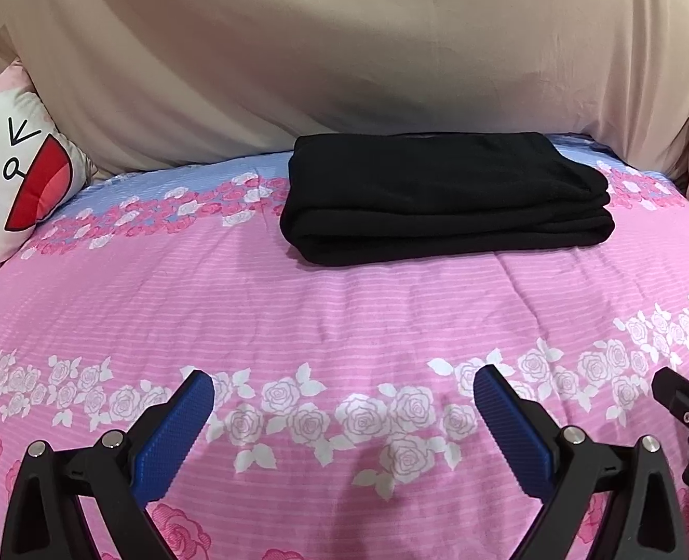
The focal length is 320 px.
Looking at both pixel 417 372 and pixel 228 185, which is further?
pixel 228 185

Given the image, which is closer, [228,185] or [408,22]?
[408,22]

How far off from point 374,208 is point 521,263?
0.130 meters

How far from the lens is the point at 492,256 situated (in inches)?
9.54

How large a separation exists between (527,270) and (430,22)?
0.971 ft

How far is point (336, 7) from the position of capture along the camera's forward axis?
0.845ft

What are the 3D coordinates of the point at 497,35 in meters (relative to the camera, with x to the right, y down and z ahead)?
(0.190, -0.300, 0.273)

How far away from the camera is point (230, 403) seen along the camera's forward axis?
0.158 meters

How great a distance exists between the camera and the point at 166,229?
12.56 inches

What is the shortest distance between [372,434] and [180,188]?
0.423 m

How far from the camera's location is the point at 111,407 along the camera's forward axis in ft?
0.494

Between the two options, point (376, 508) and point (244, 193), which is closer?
point (376, 508)

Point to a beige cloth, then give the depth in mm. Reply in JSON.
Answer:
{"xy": [343, 41], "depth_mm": 293}

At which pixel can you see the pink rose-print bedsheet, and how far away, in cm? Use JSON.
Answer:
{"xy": [343, 312], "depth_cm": 20.7}

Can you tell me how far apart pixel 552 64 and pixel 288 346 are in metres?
0.481

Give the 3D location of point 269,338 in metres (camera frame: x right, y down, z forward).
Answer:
(-0.047, 0.037, 0.194)

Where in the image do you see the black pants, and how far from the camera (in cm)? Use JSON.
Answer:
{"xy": [447, 198], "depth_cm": 22.6}

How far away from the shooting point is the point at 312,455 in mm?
135

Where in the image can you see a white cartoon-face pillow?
(6, 183)

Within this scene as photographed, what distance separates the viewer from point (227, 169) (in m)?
0.441

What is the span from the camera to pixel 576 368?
152 millimetres
